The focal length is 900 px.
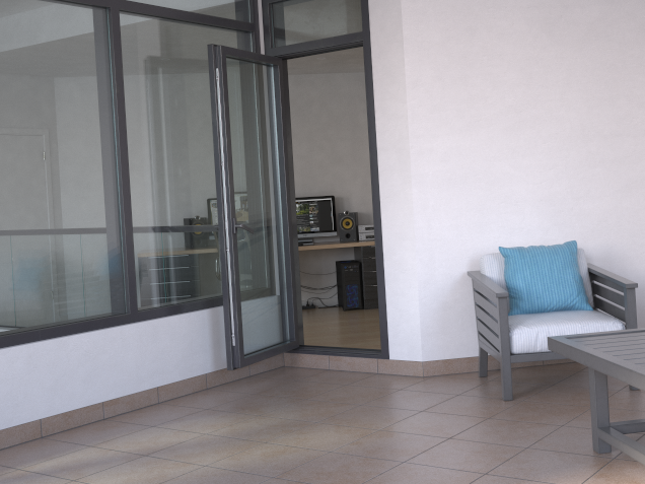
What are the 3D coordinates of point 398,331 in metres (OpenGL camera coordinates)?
(0.49, -0.57, -5.78)

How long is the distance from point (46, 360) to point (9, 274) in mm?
496

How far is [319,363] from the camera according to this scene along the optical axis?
6191 mm

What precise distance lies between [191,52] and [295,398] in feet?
7.54

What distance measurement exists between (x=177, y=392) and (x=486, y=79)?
2.74 metres

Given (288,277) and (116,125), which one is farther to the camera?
(288,277)

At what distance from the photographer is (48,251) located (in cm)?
498

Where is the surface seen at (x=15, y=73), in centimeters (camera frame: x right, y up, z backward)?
(-162, 89, -483)

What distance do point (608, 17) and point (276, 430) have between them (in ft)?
11.1

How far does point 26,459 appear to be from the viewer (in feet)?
14.7

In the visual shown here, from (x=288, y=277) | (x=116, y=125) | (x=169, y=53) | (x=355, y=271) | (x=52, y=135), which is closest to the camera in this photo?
(x=52, y=135)

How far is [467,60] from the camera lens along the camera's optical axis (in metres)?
5.63

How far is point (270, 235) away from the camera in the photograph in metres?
6.09

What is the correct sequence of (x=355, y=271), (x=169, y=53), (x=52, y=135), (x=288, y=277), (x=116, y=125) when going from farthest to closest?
(x=355, y=271), (x=288, y=277), (x=169, y=53), (x=116, y=125), (x=52, y=135)

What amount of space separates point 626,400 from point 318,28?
3084mm

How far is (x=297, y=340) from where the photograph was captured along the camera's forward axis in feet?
20.6

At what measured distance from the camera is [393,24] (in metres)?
5.61

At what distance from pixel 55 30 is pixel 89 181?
0.85 m

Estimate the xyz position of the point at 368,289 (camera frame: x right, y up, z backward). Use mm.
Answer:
(512, -524, -9934)

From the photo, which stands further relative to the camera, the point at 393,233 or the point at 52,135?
the point at 393,233

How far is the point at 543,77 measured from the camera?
570 centimetres

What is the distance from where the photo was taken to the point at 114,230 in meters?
5.33

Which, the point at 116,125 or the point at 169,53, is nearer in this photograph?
the point at 116,125
